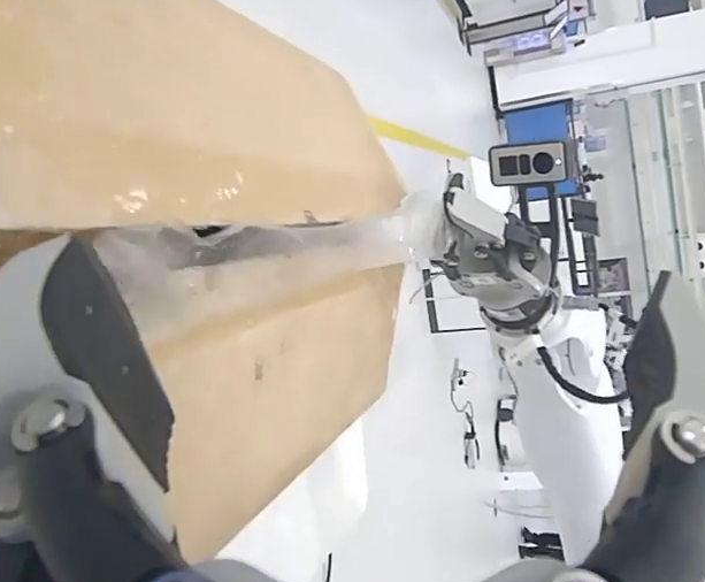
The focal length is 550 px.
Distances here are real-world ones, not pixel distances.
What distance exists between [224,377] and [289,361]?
0.173 ft

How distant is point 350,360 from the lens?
0.347 metres

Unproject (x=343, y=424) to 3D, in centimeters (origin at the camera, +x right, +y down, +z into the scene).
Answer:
(-0.5, 8.2, 34.5)

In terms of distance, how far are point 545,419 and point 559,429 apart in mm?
14

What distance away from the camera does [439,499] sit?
329.7 centimetres

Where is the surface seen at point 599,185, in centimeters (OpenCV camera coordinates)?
(313.5, -133.0, 672.2)

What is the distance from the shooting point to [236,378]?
23.4 cm

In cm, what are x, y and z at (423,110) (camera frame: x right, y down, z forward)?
(48.9, -122.6, 364.5)

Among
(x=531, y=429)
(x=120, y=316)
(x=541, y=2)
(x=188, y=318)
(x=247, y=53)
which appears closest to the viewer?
(x=120, y=316)

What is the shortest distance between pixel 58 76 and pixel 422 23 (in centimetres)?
409.1

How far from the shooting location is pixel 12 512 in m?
0.086

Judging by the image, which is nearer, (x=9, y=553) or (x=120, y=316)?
(x=9, y=553)

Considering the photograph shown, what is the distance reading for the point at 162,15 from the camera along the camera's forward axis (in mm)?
212

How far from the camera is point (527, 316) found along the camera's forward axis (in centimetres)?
43.1

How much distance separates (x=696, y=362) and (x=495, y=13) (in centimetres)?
561.1

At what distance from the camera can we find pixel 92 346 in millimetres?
96

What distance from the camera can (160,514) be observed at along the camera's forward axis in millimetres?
83

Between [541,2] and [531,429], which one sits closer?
[531,429]

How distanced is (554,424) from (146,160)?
399 mm

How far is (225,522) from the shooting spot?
0.233m

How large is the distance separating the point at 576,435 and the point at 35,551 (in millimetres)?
443

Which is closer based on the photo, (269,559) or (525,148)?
(525,148)

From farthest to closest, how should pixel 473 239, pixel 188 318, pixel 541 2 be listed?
pixel 541 2 > pixel 473 239 > pixel 188 318
